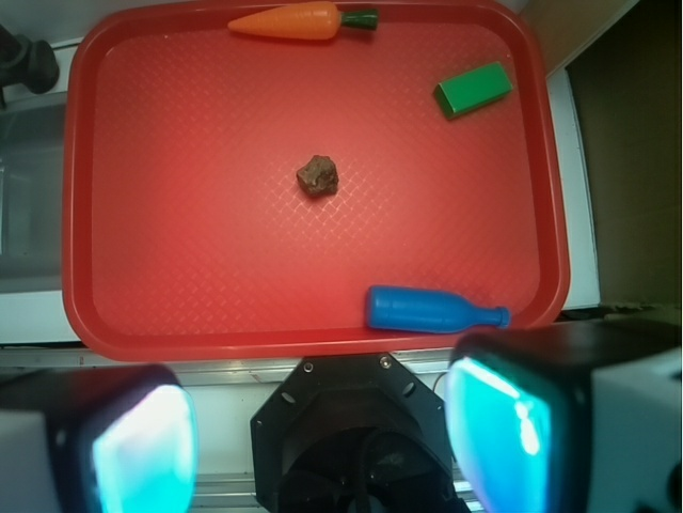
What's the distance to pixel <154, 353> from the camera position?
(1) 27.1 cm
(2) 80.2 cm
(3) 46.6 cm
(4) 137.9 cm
(1) 27.1 cm
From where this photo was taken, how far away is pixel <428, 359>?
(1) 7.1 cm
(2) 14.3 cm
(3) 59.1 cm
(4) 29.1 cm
(4) 29.1 cm
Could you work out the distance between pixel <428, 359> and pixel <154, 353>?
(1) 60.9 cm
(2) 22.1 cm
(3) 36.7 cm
(2) 22.1 cm
